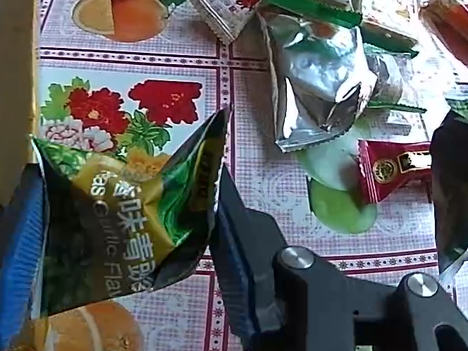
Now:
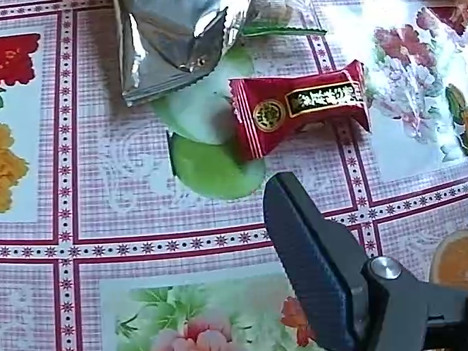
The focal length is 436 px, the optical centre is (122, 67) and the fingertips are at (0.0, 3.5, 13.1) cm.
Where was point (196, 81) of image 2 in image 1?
[332, 139]
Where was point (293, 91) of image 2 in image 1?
[404, 153]
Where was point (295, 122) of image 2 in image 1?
[403, 178]
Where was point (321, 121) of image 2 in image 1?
[420, 179]
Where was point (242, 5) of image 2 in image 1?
[370, 82]
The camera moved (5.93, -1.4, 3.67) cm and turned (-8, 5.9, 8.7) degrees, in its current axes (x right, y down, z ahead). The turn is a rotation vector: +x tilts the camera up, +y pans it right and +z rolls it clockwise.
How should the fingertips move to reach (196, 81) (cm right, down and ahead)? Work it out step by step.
Same point in image 1: (332, 139)
Lens distortion: too large to triangulate
Estimated depth: about 17.9 cm
Right of the camera = (x - centre x) * depth / focal length = (196 - 122) * 17.9 / 436 = 3.0 cm
Down from the camera = (y - centre y) * depth / focal length = (81 - 67) * 17.9 / 436 = 0.6 cm
Offset = (right, down, depth) - fingertips = (3.0, 0.6, 17.9) - (0.0, 3.5, 13.1) = (3.0, -2.9, 4.8) cm
Between the fingers? no
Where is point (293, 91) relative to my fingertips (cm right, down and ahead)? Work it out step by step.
Same point in image 1: (404, 153)
Lens distortion: too large to triangulate
Estimated depth: about 16.9 cm
Right of the camera: about 7.0 cm
Down from the camera: about 1.0 cm
Offset = (right, down, depth) - fingertips = (7.0, 1.0, 16.9) - (0.0, 3.5, 13.1) = (7.0, -2.5, 3.8) cm
Between the fingers? no
